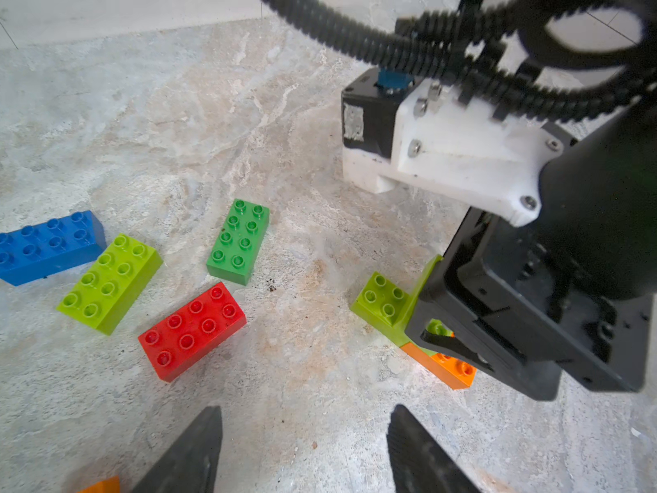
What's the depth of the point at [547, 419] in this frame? 8.2 inches
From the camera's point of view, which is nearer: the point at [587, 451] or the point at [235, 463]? the point at [235, 463]
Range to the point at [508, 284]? 4.2 inches
